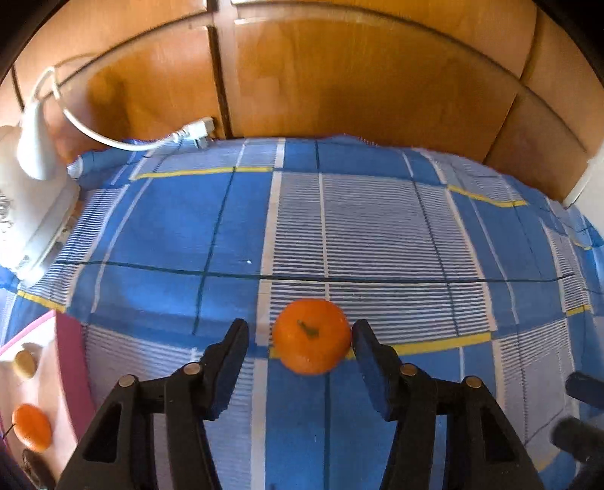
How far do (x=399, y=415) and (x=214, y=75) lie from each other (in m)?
0.309

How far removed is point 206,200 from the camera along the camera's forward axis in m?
0.180

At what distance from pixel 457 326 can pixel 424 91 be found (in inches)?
10.11

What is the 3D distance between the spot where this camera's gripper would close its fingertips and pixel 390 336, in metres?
0.057

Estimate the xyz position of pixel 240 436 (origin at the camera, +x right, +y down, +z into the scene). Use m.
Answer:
(-0.032, 0.094, 0.098)

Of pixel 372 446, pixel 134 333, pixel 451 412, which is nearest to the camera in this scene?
pixel 451 412

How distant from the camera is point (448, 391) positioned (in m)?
0.062

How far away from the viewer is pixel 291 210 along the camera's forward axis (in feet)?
0.581

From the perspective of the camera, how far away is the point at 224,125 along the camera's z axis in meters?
0.241

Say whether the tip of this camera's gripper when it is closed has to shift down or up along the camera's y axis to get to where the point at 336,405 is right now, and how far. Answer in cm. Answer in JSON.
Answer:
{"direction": "down", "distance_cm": 4.4}

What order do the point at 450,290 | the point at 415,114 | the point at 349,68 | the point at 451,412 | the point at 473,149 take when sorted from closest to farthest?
the point at 451,412 < the point at 450,290 < the point at 349,68 < the point at 415,114 < the point at 473,149

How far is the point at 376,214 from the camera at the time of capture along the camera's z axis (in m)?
0.179

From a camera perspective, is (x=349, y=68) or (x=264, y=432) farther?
(x=349, y=68)

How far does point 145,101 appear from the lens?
186 millimetres

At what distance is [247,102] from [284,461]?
1.058 feet

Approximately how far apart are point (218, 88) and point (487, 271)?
1.093 feet

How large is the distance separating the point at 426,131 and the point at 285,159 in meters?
0.195

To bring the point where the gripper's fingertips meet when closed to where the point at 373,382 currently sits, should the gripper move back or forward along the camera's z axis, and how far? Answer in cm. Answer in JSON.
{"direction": "back", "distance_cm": 5.3}

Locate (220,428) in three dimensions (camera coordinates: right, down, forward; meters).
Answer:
(-0.044, 0.091, 0.098)

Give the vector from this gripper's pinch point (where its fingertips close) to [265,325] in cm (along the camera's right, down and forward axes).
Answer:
(-2.0, 0.2, 0.1)

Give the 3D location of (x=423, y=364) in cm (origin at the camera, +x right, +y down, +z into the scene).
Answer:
(7.8, 6.4, 12.2)

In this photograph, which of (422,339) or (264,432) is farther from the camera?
(422,339)

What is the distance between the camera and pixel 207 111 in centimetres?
21.8

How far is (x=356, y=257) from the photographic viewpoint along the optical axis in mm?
158

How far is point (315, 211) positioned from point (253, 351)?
112 mm

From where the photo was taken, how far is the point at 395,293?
146mm

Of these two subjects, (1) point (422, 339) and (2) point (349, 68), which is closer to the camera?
(1) point (422, 339)
